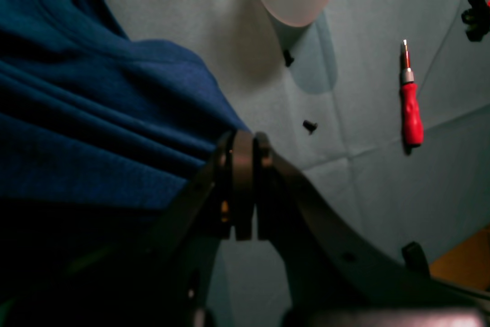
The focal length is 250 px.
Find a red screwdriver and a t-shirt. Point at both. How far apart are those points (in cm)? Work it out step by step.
Red screwdriver: at (411, 125), depth: about 32.2 cm
T-shirt: at (97, 114), depth: about 16.8 cm
Difference in the image plane: about 31.4 cm
Depth difference = 32.2 - 16.8 = 15.4 cm
Total distance = sqrt(difference in the image plane^2 + depth difference^2) = sqrt(31.4^2 + 15.4^2) = 35.0 cm
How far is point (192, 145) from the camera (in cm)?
18.6
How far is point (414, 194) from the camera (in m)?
0.330
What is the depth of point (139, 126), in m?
0.175
